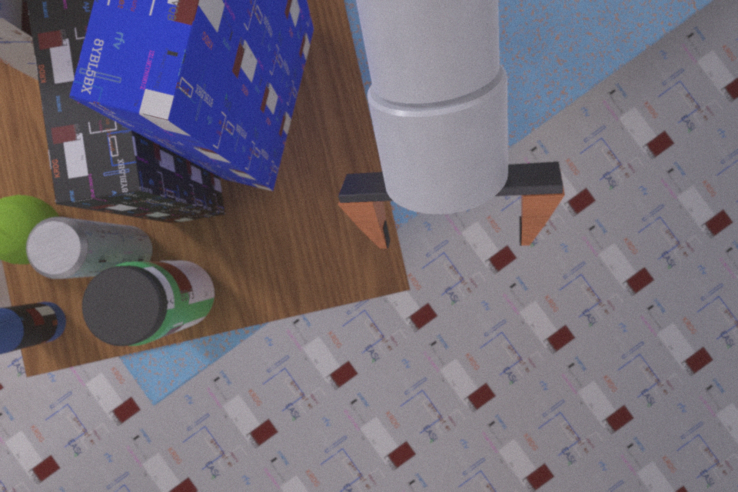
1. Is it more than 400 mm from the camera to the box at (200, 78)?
no
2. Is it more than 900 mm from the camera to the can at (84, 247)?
no
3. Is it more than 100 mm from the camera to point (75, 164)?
yes
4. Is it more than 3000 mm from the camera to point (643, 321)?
no
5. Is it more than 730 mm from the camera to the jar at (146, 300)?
no
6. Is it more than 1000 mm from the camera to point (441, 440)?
yes
